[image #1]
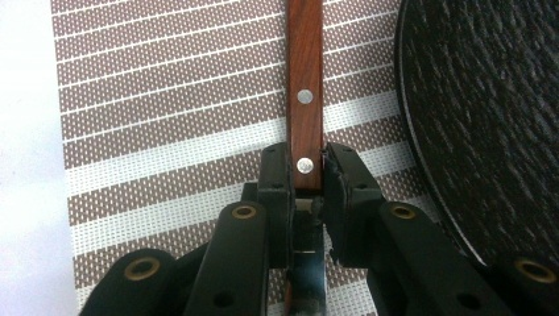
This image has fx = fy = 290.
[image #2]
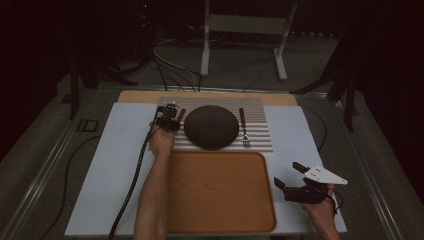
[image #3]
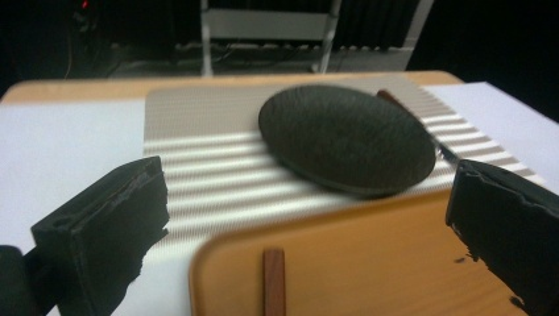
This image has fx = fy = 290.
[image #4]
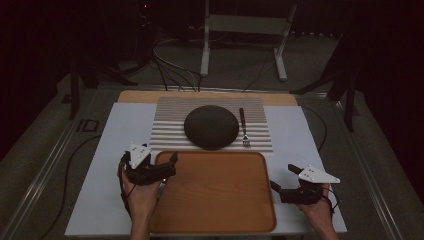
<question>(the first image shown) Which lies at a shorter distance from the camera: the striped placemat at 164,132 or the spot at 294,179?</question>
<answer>I'd say the spot at 294,179.</answer>
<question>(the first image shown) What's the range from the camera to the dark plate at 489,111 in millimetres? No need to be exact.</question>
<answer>It's roughly 107 millimeters from the lens.</answer>
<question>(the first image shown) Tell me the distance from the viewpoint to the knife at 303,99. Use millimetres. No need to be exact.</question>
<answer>It's about 96 millimeters away.</answer>
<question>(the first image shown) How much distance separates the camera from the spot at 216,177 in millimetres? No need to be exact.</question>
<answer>Around 113 millimeters.</answer>
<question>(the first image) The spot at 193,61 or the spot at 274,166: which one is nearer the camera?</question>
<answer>The spot at 274,166 is closer.</answer>
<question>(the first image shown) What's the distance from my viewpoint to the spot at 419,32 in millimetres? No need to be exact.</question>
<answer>The spot at 419,32 sits about 106 millimeters away.</answer>
